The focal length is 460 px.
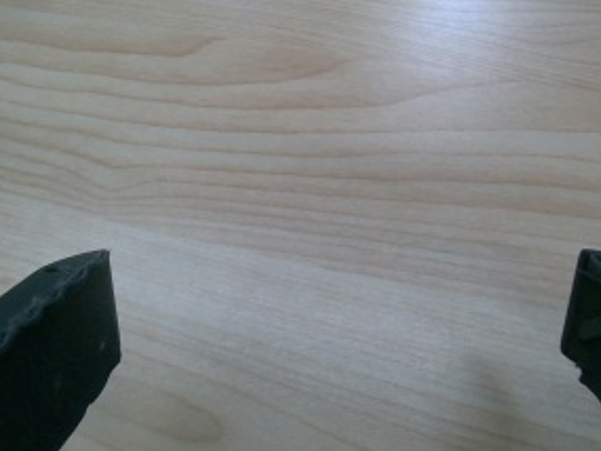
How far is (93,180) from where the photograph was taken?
0.480 ft

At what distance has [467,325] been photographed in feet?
0.387

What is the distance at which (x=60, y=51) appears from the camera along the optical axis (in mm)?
178

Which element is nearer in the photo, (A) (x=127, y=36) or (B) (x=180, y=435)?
(B) (x=180, y=435)

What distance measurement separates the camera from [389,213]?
0.445ft

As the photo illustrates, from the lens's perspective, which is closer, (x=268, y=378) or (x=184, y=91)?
(x=268, y=378)

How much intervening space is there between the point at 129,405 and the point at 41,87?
0.123m

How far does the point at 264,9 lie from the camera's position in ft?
0.608

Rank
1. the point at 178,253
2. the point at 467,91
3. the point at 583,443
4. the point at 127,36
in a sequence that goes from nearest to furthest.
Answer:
the point at 583,443
the point at 178,253
the point at 467,91
the point at 127,36

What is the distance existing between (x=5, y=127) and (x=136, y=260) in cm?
7.6

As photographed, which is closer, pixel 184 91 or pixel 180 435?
pixel 180 435

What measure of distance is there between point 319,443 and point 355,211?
6.4 centimetres

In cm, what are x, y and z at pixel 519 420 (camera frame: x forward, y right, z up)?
(10.6, 5.1, -4.6)

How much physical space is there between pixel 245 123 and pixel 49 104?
7.2 centimetres

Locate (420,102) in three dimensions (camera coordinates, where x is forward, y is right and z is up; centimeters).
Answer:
(15.7, 4.1, 4.2)

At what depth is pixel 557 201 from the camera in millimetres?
135

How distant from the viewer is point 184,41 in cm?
17.8

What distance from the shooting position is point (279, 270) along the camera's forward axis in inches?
5.04

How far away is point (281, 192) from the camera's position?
14.1cm

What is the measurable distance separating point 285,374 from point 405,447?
33 mm

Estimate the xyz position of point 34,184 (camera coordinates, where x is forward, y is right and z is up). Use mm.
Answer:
(147, -85, 13)

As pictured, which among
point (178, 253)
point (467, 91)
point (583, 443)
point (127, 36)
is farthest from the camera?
point (127, 36)

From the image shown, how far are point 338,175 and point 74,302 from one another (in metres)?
0.090
